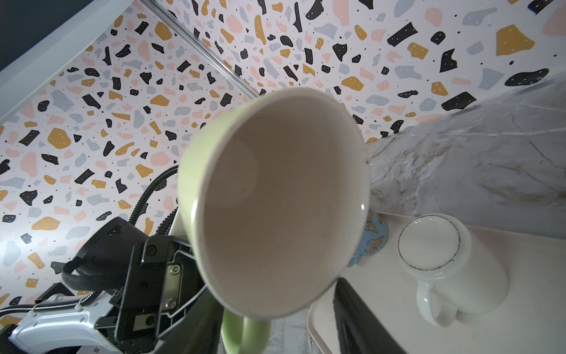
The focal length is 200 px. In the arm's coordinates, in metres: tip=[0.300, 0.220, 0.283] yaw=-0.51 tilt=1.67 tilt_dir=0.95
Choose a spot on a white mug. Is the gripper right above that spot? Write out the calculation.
White mug: at (450, 263)
Going straight down, the gripper lands: below the image
Error right in the image ≈ 0.068 m
Error up in the image ≈ 0.099 m
Image right, in the arm's axes = (cos(yaw), sin(yaw)) = (cos(-0.51), sin(-0.51)) = (0.873, -0.488)
Image up, in the arm's axes = (-sin(yaw), cos(yaw)) = (0.488, 0.873)
Move = error right × image right + error up × image up = 0.068 × (0.873, -0.488) + 0.099 × (0.488, 0.873) = (0.108, 0.053) m
Target = tip + move = (0.300, 0.220) + (0.108, 0.053) = (0.408, 0.273) m
Length of the move = √(0.108² + 0.053²) = 0.120 m
Lined up (within 0.02 m)? 0.120 ≥ 0.02, so no
